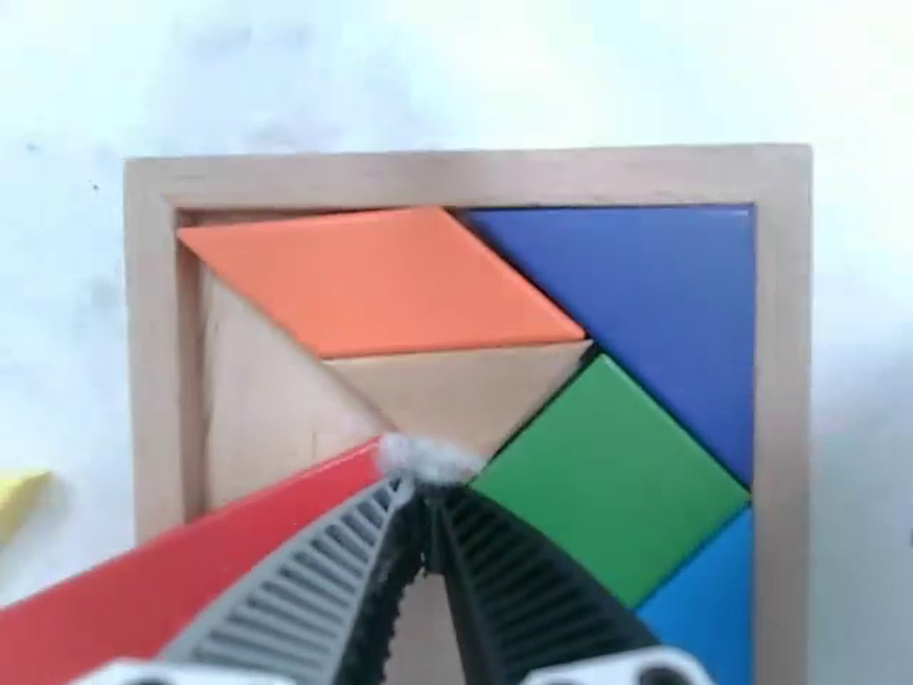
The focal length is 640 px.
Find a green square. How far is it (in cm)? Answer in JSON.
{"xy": [607, 477], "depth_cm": 11.4}
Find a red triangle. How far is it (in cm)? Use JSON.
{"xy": [171, 571], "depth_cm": 11.8}
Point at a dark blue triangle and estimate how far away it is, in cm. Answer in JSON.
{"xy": [651, 301], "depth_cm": 10.9}
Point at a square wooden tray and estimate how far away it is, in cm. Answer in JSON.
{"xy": [457, 174], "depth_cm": 11.1}
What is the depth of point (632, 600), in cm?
11.6
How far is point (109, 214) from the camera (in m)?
0.125
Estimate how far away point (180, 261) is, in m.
0.120
